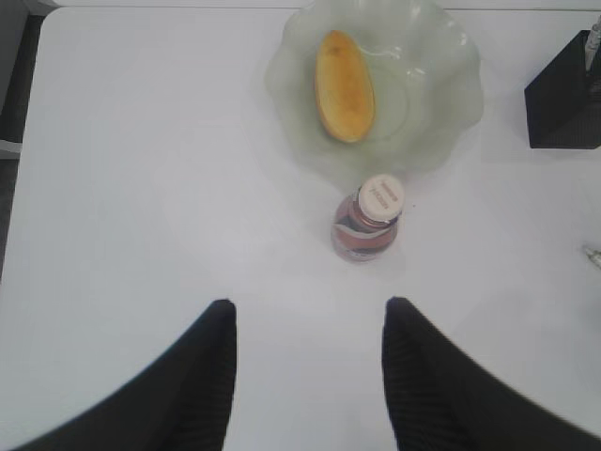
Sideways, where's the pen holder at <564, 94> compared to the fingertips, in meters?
0.244 m right
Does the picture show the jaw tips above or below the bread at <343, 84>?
below
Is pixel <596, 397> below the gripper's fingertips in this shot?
yes
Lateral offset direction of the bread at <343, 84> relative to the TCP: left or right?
right
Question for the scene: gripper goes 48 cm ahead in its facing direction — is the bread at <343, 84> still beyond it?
no
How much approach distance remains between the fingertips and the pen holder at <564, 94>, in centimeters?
34.9 cm
